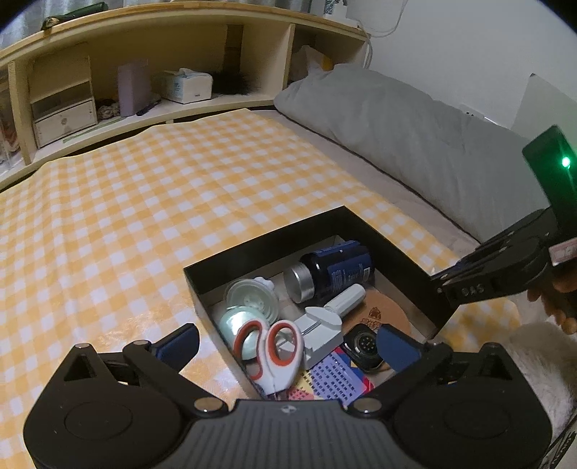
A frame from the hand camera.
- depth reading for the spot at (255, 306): 0.244 metres
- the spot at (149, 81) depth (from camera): 0.519 metres
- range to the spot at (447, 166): 0.436 metres
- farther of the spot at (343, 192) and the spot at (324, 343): the spot at (343, 192)
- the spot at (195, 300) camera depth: 0.217 metres
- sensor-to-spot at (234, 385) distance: 0.219 metres
